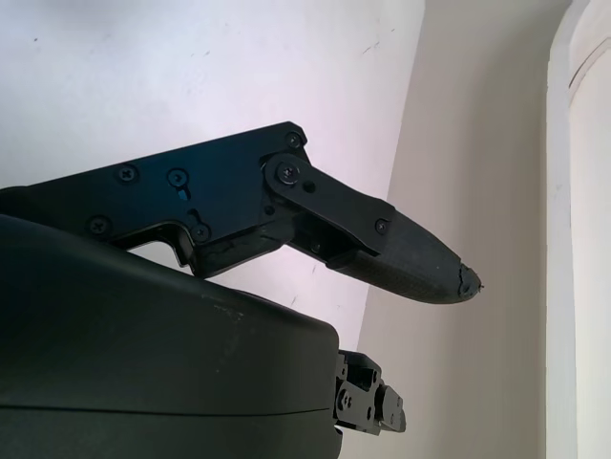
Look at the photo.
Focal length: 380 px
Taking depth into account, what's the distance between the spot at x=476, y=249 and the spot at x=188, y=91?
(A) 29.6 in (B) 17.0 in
B
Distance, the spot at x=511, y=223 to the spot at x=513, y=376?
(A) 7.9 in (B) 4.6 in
A
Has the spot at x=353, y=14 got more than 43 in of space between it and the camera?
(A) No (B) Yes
A
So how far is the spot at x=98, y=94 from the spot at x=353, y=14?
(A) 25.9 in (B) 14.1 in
B
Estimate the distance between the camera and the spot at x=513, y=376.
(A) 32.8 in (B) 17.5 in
B
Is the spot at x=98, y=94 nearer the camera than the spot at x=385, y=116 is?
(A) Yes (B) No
A
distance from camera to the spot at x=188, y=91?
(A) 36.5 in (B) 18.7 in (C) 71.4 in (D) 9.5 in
D
